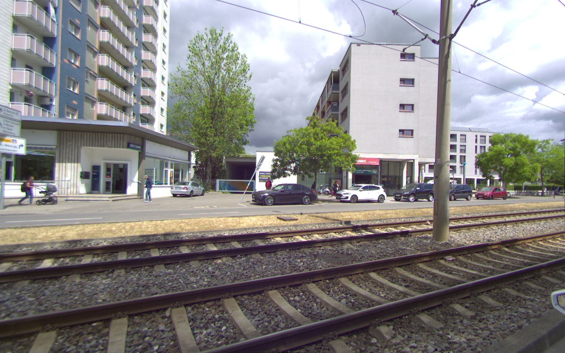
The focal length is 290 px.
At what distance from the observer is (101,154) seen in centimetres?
2118

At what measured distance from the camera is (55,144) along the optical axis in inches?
749

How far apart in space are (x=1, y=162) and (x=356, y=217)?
22539 millimetres

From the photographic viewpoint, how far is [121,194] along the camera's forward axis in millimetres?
19929

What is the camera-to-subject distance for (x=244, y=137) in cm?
5764

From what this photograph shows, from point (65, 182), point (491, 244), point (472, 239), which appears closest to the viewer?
point (491, 244)

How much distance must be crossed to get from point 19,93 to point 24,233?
26.1 m

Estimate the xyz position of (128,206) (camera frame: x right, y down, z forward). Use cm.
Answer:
(-823, 141, 1525)

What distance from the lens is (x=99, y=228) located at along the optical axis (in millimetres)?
7689

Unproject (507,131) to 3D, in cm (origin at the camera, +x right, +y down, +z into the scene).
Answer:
(2812, -576, 3660)

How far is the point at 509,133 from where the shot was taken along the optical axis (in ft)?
119

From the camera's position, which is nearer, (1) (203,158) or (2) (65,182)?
(2) (65,182)

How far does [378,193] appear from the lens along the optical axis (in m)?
23.9

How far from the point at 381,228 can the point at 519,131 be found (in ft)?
122

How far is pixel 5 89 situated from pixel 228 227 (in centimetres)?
2726

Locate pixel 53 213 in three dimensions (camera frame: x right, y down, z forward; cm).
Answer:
(-935, 137, 1171)

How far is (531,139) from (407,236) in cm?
3702

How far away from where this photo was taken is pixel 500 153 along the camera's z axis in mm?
35287

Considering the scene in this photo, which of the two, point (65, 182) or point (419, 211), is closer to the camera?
point (419, 211)

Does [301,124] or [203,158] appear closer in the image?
[301,124]

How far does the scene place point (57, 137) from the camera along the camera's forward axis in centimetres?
1900

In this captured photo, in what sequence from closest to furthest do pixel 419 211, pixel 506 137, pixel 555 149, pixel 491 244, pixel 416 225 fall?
pixel 491 244 → pixel 416 225 → pixel 419 211 → pixel 506 137 → pixel 555 149

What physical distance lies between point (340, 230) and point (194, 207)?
27.8ft
